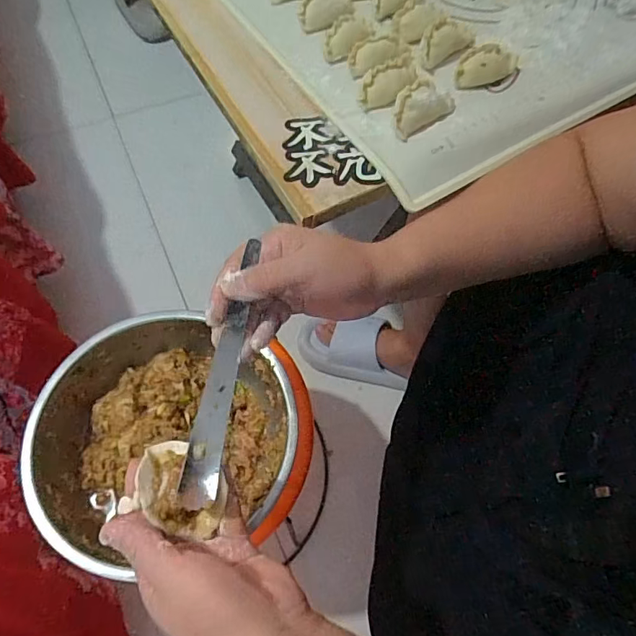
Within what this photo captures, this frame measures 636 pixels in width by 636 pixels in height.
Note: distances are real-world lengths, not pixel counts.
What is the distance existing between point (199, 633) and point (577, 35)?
0.548 metres

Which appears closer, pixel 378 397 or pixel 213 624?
pixel 213 624

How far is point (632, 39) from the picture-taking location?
0.441m

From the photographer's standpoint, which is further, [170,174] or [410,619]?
[170,174]

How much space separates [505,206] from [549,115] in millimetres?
106

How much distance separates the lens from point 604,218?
1.149ft

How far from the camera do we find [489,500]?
464 mm

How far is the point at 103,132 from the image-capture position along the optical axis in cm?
112.2

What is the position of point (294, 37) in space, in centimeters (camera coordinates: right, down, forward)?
(-2.1, -25.0, 42.7)

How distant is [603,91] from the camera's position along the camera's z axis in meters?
0.410

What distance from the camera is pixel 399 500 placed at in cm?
57.0

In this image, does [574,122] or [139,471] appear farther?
[574,122]

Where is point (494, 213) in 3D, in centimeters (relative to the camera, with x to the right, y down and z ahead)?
(13.0, -7.7, 35.3)

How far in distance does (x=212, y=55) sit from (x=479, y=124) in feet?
0.764

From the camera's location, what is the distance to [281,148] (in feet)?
1.219

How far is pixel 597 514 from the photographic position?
391mm

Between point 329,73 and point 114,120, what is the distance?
35.11 inches

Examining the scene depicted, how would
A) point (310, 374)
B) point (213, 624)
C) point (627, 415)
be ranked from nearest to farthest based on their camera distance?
1. point (213, 624)
2. point (627, 415)
3. point (310, 374)

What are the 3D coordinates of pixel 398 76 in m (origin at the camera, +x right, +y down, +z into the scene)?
(0.066, -0.197, 0.390)

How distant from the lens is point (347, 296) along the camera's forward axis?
1.050 ft

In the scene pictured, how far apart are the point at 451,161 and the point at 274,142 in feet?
0.456

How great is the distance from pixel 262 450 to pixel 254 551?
171 millimetres

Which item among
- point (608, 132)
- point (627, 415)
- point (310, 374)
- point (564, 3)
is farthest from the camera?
point (310, 374)
